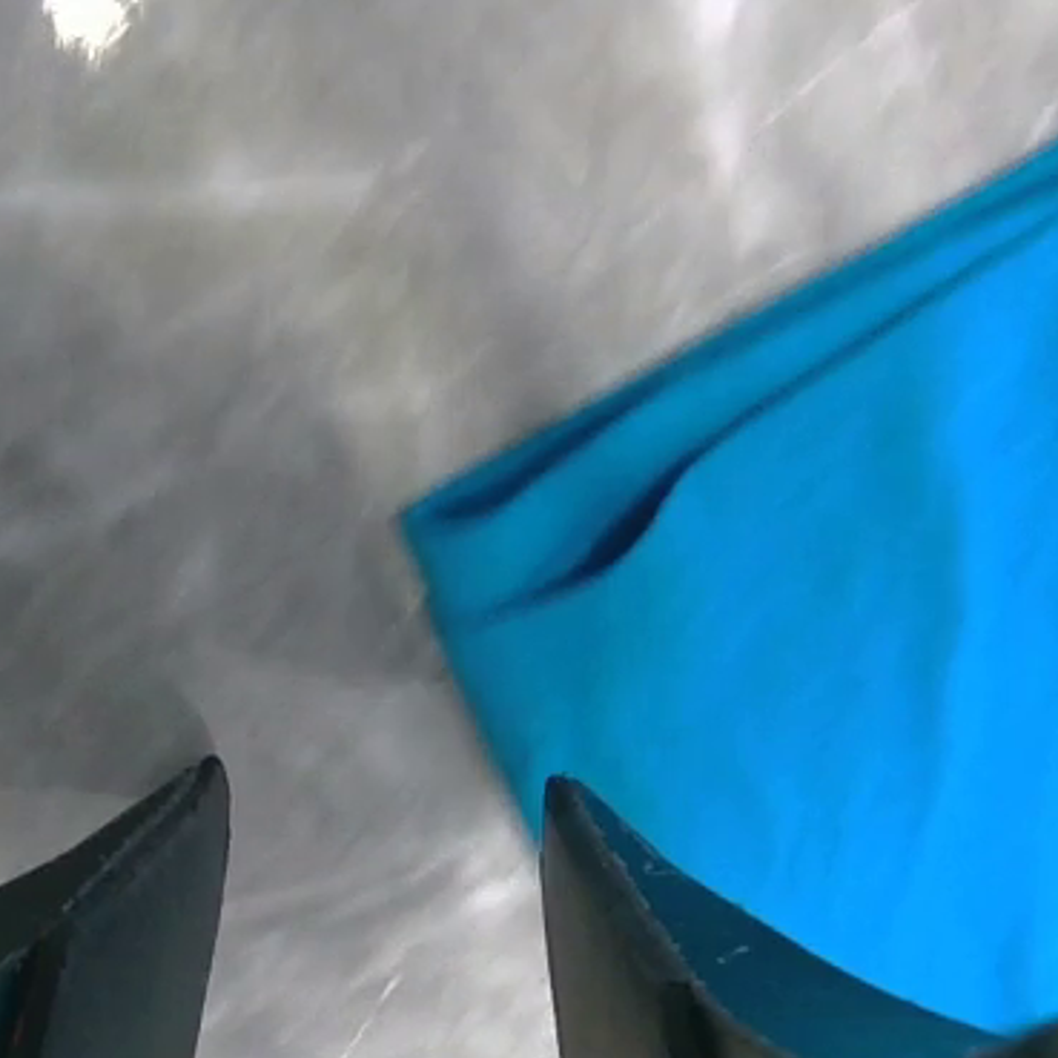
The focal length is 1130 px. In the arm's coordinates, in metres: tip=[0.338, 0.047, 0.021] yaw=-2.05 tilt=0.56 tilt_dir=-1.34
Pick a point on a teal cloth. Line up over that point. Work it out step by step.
Teal cloth: at (930, 600)
Going straight down, the gripper lands at: (350, 752)
Gap right in the image ≈ 0.099 m
Gap up in the image ≈ 0.006 m
Image right, in the arm's axes = (cos(yaw), sin(yaw)) = (cos(-2.05), sin(-2.05)) = (-0.461, -0.887)
Image up, in the arm's axes = (-sin(yaw), cos(yaw)) = (0.887, -0.461)
Move = gap right × image right + gap up × image up = 0.099 × (-0.461, -0.887) + 0.006 × (0.887, -0.461) = (-0.040, -0.091) m
New position = tip + move = (0.338, 0.047) + (-0.040, -0.091) = (0.298, -0.044) m
Distance to move = √((-0.040)² + (-0.091)²) = 0.099 m
Lined up before moving (within 0.02 m)? 0.099 ≥ 0.02, so no
